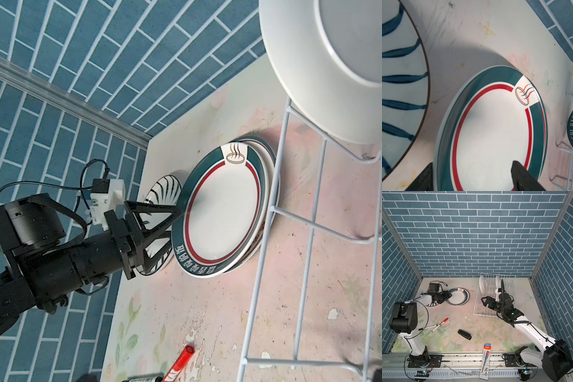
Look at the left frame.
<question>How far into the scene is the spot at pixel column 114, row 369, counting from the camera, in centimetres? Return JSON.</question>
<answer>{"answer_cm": 61.0}</answer>
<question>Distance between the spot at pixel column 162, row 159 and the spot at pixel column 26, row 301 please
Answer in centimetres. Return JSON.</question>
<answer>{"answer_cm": 46.2}</answer>
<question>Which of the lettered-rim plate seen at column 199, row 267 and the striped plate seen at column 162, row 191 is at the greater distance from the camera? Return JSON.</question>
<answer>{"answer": "striped plate"}</answer>
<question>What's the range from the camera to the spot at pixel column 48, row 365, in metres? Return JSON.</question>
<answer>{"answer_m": 0.656}</answer>
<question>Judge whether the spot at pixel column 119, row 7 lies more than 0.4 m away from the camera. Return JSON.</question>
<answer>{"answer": true}</answer>
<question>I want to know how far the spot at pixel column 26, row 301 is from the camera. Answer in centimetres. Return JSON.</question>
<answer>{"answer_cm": 34.2}</answer>
